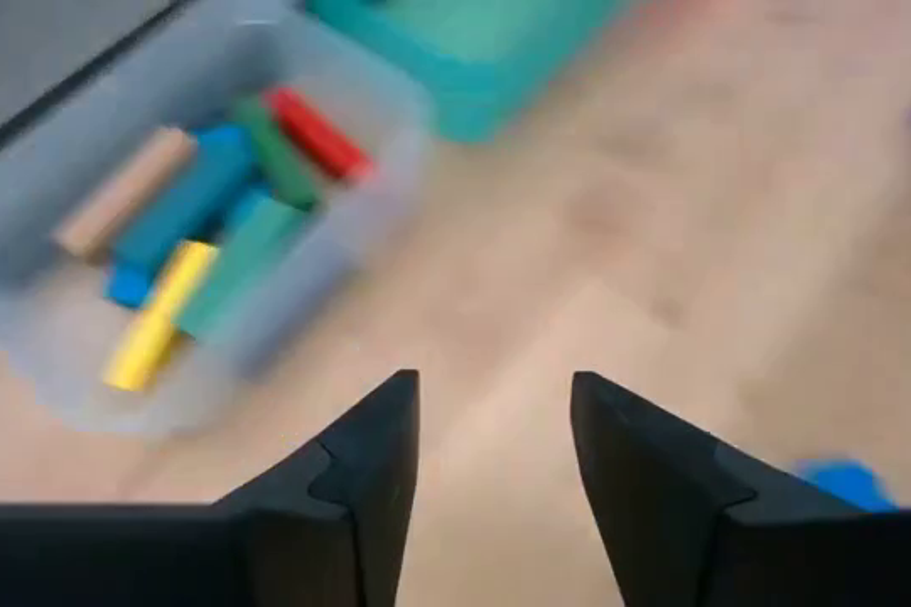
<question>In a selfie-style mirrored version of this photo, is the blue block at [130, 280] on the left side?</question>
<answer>no</answer>
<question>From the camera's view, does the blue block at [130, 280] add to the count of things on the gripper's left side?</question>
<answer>yes</answer>
